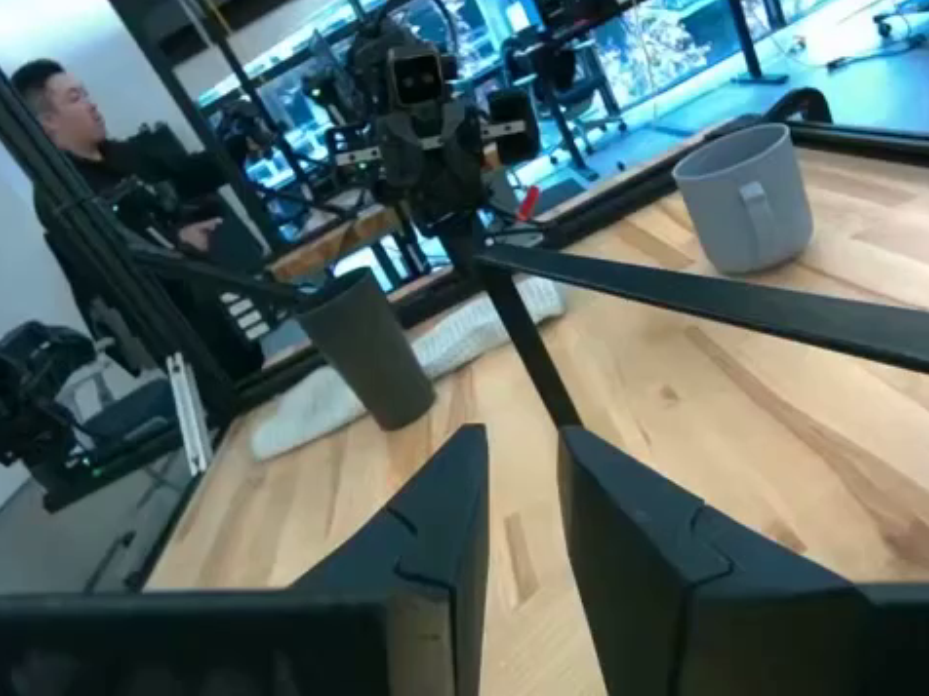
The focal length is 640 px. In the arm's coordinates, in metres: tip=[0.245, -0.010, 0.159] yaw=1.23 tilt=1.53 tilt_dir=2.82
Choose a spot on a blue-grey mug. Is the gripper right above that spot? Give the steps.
Blue-grey mug: pixel (748, 195)
Spot straight below the gripper: below the image
Error right in the image ≈ 0.153 m
Error up in the image ≈ 0.357 m
Image right, in the arm's axes = (cos(yaw), sin(yaw)) = (cos(1.23), sin(1.23)) = (0.334, 0.942)
Image up, in the arm's axes = (-sin(yaw), cos(yaw)) = (-0.942, 0.334)
Move = error right × image right + error up × image up = 0.153 × (0.334, 0.942) + 0.357 × (-0.942, 0.334) = (-0.285, 0.263) m
Goal = tip + move = (0.245, -0.010) + (-0.285, 0.263) = (-0.040, 0.253) m
Length of the move = √((-0.285)² + 0.263²) = 0.388 m
Lined up (within 0.02 m)? 0.388 ≥ 0.02, so no
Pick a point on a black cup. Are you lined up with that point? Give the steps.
Black cup: pixel (373, 349)
Spot straight below the gripper: below the image
Error right in the image ≈ -0.151 m
Error up in the image ≈ 0.384 m
Image right, in the arm's axes = (cos(yaw), sin(yaw)) = (cos(1.23), sin(1.23)) = (0.334, 0.942)
Image up, in the arm's axes = (-sin(yaw), cos(yaw)) = (-0.942, 0.334)
Move = error right × image right + error up × image up = -0.151 × (0.334, 0.942) + 0.384 × (-0.942, 0.334) = (-0.412, -0.014) m
Goal = tip + move = (0.245, -0.010) + (-0.412, -0.014) = (-0.167, -0.024) m
Length of the move = √((-0.412)² + (-0.014)²) = 0.412 m
Lined up (within 0.02 m)? 0.412 ≥ 0.02, so no
